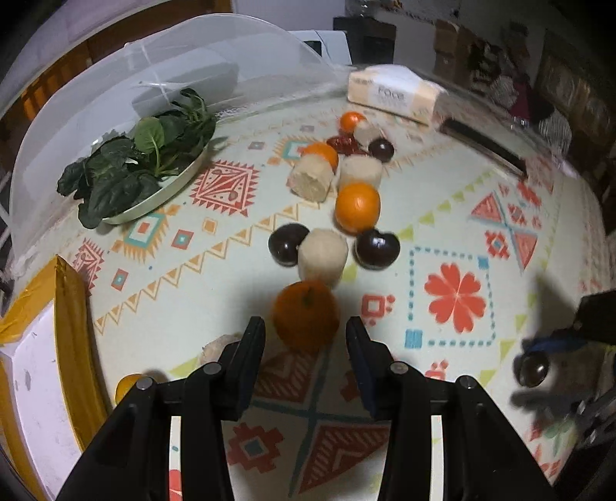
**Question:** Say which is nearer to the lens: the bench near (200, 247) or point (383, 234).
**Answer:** point (383, 234)

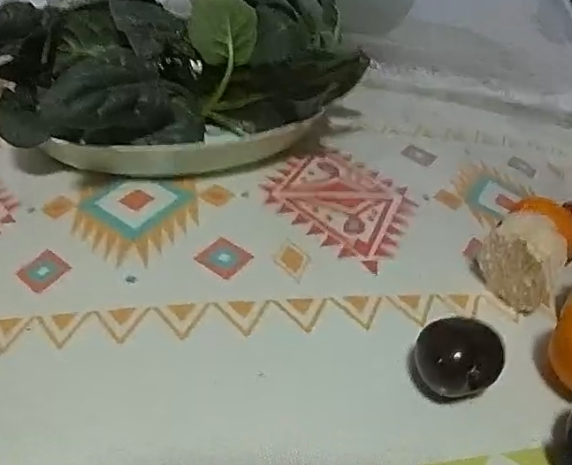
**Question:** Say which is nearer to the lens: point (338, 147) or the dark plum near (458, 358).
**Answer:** dark plum near (458, 358)

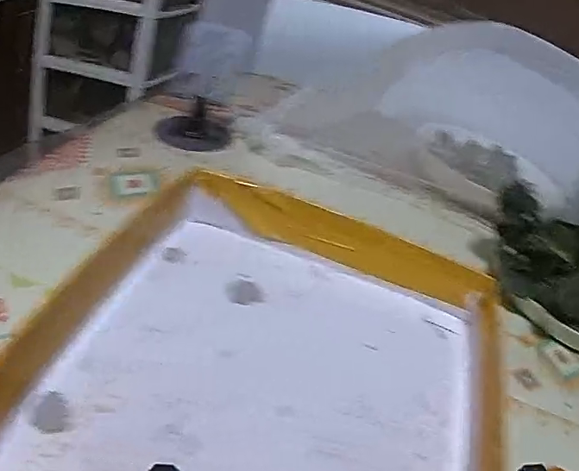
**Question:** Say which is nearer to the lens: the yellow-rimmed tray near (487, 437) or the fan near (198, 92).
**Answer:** yellow-rimmed tray

